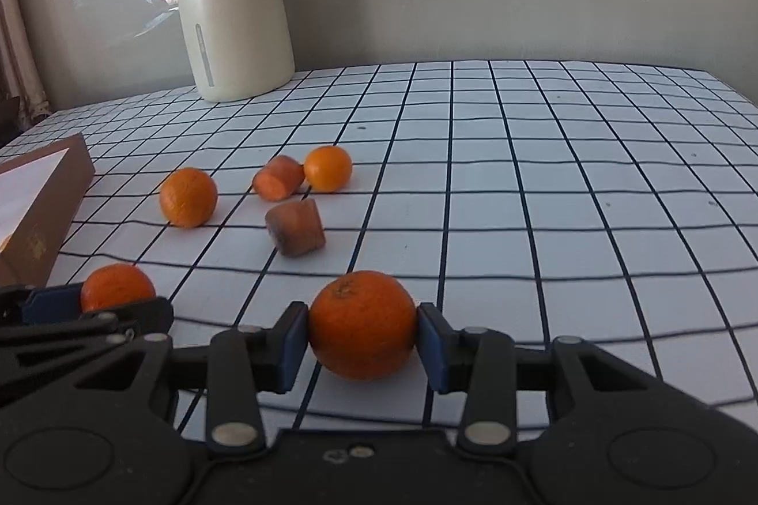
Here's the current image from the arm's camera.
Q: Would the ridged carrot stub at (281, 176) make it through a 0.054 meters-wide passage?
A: yes
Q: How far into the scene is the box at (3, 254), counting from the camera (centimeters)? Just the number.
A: 19.3
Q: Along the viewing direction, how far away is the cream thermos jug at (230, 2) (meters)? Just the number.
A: 0.442
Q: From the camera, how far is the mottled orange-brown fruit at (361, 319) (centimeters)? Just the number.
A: 12.5
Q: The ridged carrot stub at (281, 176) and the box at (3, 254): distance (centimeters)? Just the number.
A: 19.3
